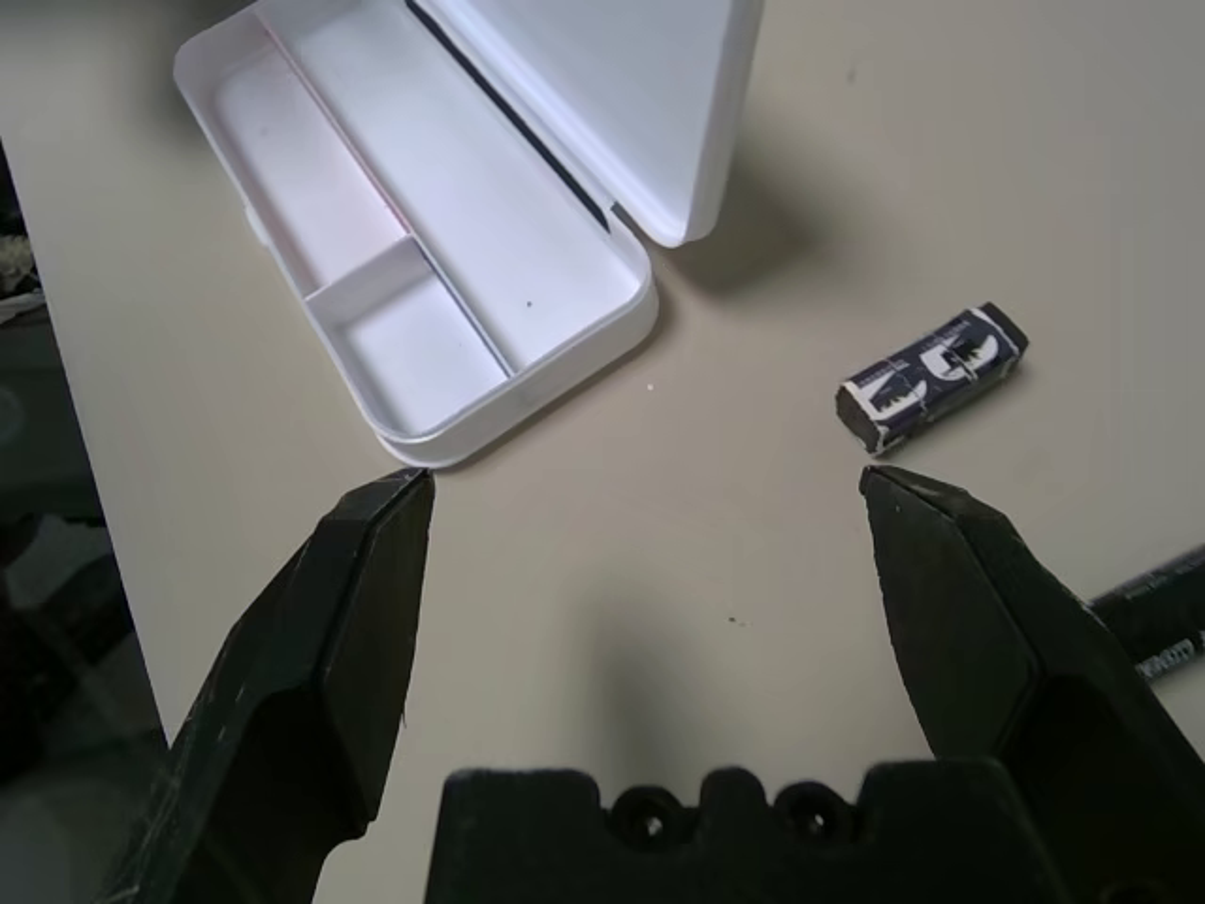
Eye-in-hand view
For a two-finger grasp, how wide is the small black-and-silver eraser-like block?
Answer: 0.7 inches
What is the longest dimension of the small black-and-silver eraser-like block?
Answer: 1.8 inches
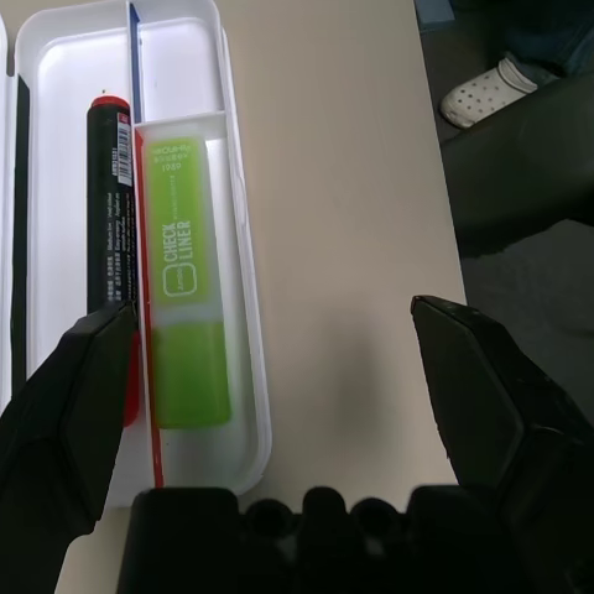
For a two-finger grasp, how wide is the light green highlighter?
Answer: 0.9 inches
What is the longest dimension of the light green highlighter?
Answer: 4.1 inches
